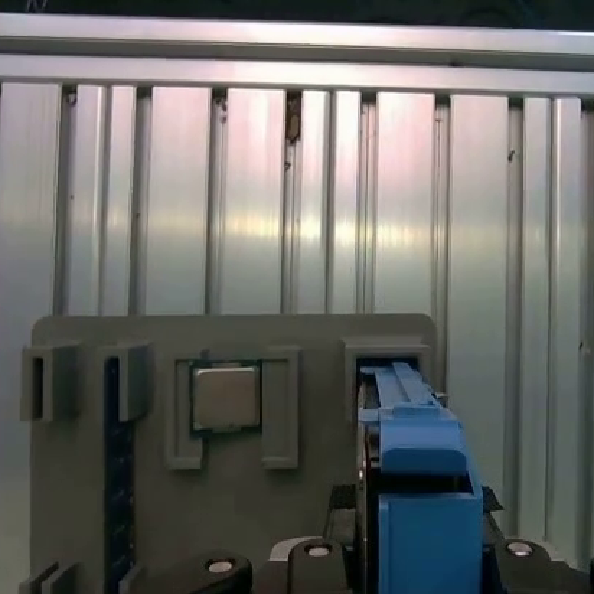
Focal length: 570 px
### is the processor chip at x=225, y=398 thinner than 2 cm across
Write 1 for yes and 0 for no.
0

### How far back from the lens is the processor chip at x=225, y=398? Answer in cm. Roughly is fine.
28 cm

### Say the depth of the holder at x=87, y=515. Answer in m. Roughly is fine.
0.29 m

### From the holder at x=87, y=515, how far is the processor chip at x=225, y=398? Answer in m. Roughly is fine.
0.09 m

